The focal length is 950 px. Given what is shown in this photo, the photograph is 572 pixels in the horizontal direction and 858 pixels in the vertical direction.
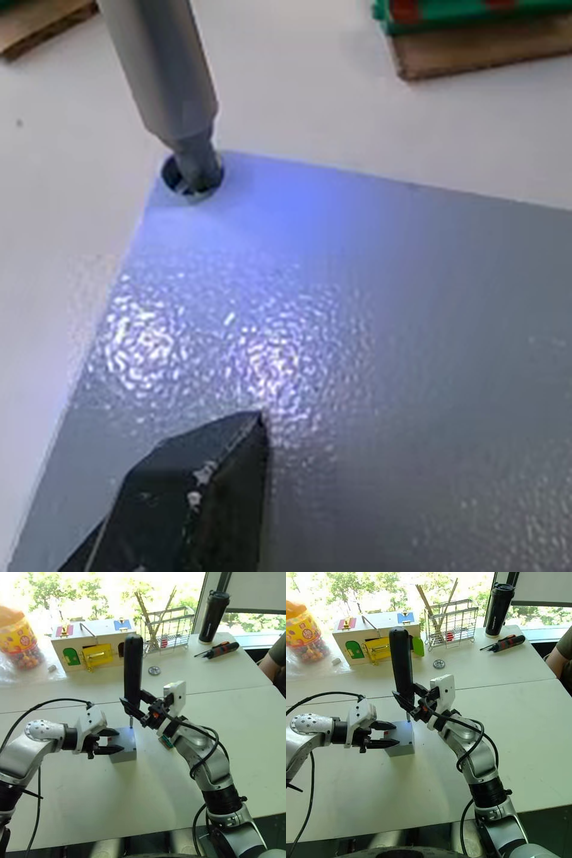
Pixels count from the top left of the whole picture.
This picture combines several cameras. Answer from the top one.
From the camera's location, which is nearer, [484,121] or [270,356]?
[270,356]

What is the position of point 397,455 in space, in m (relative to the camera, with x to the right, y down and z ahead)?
(0.012, 0.018, 0.099)

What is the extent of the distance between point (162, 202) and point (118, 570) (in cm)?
6.3

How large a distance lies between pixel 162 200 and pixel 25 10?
11.9cm

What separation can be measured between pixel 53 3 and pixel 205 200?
0.121 metres

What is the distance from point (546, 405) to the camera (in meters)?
0.101

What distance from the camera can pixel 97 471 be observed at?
102 mm

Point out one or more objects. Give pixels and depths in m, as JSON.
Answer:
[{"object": "lid", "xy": [424, 443], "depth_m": 0.100}]

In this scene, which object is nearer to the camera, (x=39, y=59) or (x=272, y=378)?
(x=272, y=378)

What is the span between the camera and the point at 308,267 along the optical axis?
0.376ft

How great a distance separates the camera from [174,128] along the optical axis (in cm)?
11.5

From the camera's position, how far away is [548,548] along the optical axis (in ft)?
0.298

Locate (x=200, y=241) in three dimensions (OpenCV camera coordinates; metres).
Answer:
(-0.010, -0.005, 0.118)

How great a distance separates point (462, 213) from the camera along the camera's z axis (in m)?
0.117

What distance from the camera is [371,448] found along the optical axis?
100mm

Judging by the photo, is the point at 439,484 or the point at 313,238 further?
the point at 313,238

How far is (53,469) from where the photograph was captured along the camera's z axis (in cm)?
10.3

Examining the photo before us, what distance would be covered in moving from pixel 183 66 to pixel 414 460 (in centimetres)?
5.2
